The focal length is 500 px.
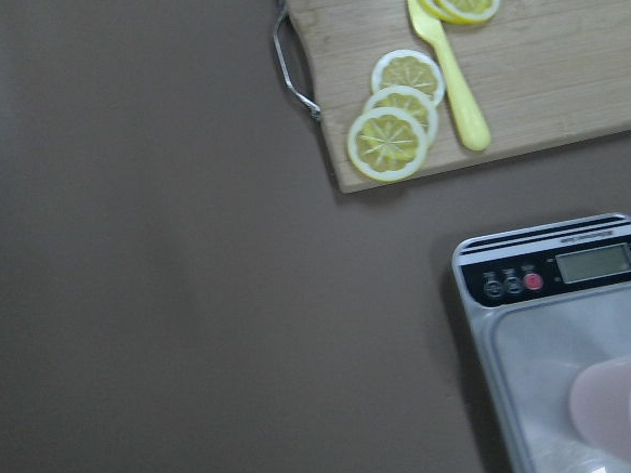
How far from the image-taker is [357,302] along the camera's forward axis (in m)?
0.370

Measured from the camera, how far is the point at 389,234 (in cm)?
38.4

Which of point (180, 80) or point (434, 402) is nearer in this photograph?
point (434, 402)

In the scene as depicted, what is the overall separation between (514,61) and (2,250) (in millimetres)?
421

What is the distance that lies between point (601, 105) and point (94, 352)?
0.428 metres

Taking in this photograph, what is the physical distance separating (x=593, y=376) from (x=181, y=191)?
0.305 meters

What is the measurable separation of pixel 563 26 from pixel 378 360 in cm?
31.2

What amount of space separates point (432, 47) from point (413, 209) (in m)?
0.131

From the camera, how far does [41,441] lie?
33.7 cm

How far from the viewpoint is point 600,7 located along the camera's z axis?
42.5 cm

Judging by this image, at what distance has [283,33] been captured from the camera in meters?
0.425

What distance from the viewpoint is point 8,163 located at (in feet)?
1.267

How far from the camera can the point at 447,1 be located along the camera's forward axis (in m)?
0.405

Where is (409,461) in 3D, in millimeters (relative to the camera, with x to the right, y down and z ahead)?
(64, 154, 343)

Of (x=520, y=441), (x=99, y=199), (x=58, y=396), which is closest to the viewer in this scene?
(x=520, y=441)

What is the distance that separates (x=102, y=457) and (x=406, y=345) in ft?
0.731

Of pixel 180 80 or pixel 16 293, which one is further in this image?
pixel 180 80

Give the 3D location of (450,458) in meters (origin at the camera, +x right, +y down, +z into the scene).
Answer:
(0.093, 0.152, 0.344)

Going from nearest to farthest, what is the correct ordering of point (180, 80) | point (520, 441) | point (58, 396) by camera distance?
1. point (520, 441)
2. point (58, 396)
3. point (180, 80)

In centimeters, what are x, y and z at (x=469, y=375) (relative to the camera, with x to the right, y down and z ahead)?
(10.9, 9.9, 35.9)

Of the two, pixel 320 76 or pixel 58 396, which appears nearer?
pixel 58 396

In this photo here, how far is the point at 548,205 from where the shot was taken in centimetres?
39.5

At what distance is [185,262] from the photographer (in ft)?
1.222
